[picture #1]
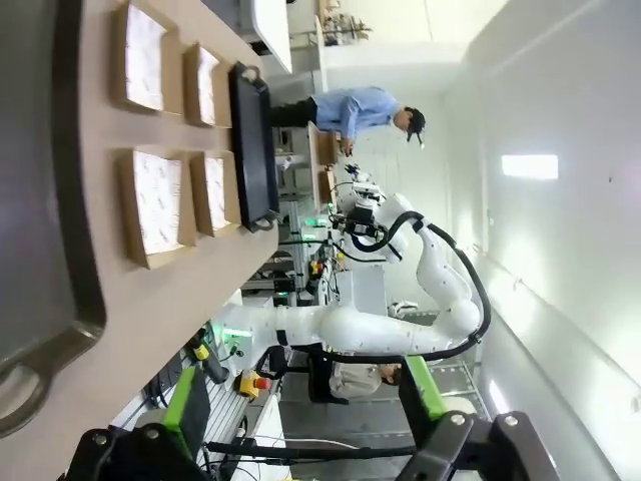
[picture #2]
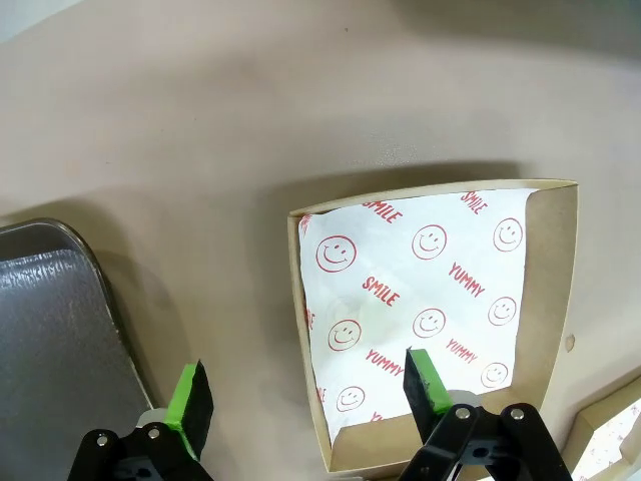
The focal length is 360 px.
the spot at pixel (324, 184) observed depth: 16 centimeters
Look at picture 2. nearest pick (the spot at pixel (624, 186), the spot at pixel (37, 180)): the spot at pixel (37, 180)
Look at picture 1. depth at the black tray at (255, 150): 92 centimeters
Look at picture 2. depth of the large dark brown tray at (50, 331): 16 centimeters
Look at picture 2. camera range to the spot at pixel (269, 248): 16 centimeters
